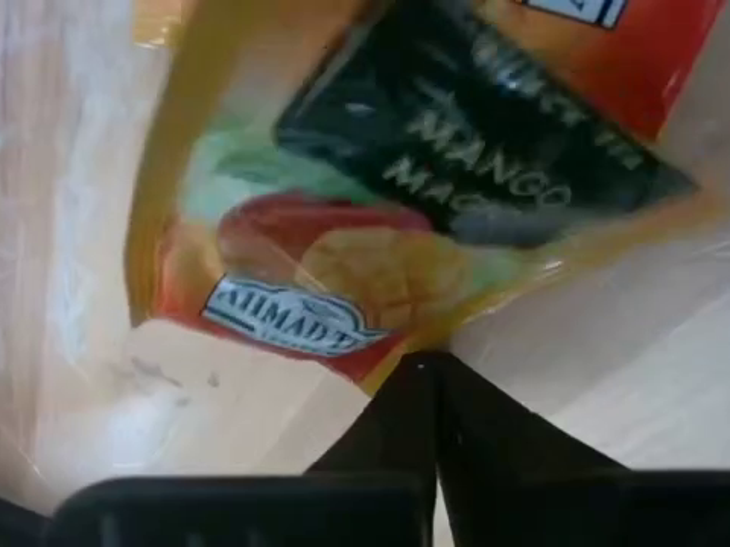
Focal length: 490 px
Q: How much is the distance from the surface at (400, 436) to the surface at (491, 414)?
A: 1.6 centimeters
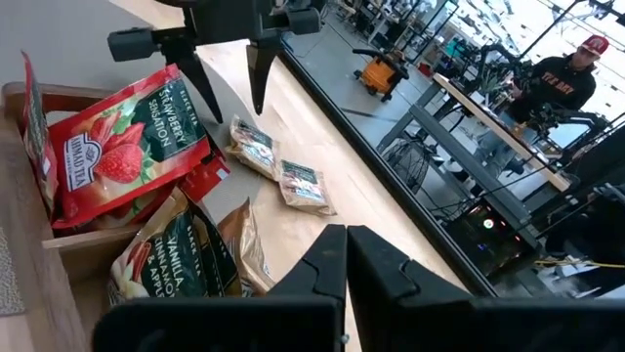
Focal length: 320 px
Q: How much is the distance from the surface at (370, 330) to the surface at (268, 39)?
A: 26.7 centimeters
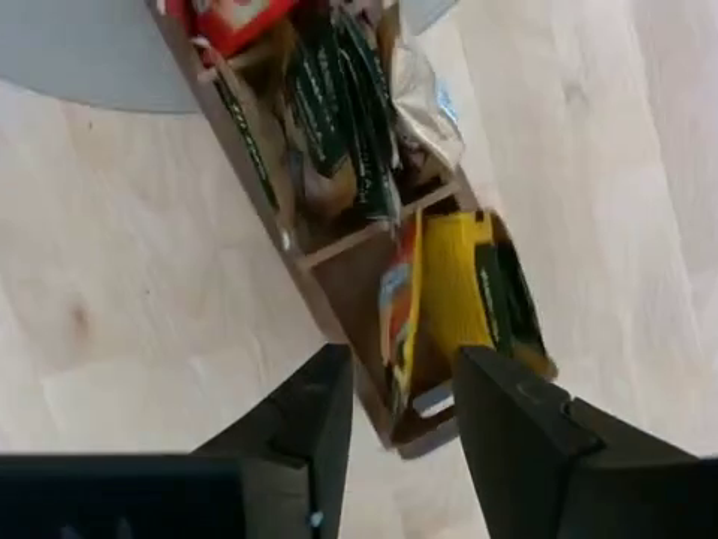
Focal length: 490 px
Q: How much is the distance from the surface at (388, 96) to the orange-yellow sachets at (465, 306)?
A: 7.0 centimeters
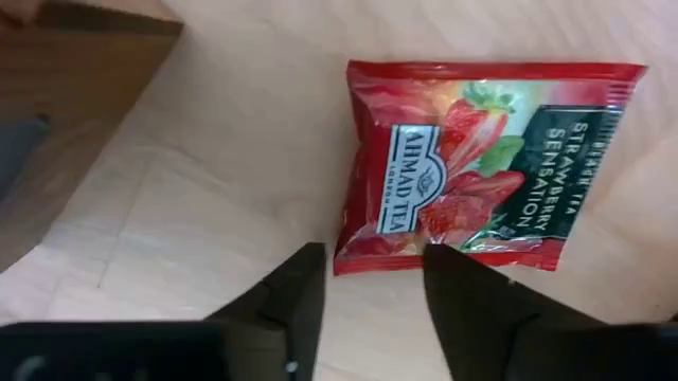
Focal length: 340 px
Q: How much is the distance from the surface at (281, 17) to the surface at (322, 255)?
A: 6.3 centimeters
